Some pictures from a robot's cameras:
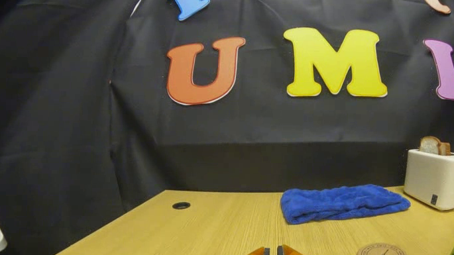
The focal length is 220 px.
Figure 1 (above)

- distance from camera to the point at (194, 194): 65.5 cm
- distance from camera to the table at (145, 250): 30.4 cm
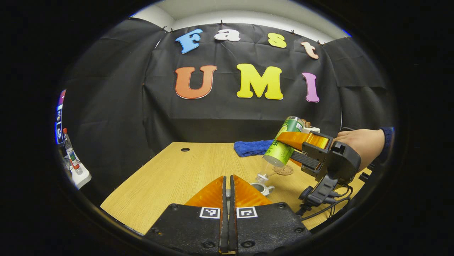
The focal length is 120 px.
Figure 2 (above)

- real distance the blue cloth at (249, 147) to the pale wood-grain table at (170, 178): 39.9 cm
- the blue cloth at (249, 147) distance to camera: 55.7 cm
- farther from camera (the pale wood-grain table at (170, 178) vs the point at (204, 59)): the point at (204, 59)
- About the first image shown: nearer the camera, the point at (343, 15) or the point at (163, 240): the point at (163, 240)
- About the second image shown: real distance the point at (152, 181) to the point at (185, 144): 41.6 cm
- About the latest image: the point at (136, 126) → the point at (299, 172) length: 97.2 cm
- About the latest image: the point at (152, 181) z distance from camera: 27.7 cm
